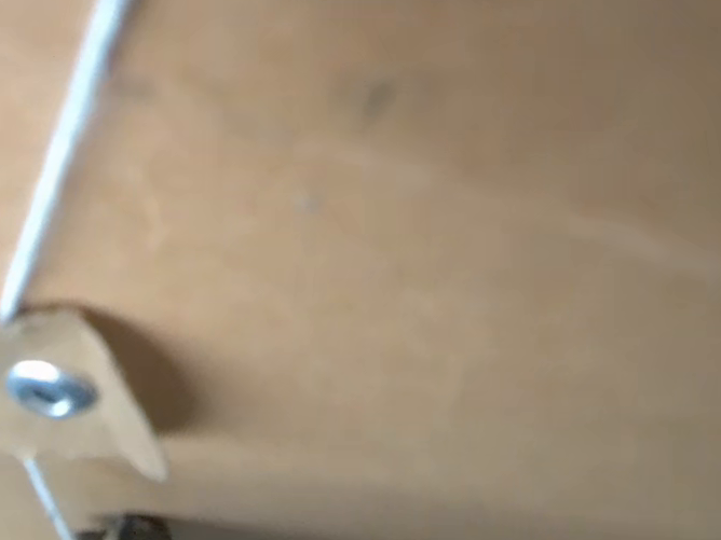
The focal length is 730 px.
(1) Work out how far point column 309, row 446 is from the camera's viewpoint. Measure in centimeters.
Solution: 7.4cm
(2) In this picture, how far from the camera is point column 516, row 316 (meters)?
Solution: 0.058m
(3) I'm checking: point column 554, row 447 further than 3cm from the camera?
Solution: yes
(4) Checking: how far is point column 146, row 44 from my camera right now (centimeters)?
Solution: 4.1cm
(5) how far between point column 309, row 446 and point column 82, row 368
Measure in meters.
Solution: 0.023m
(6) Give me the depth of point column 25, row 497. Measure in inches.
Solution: 3.5in
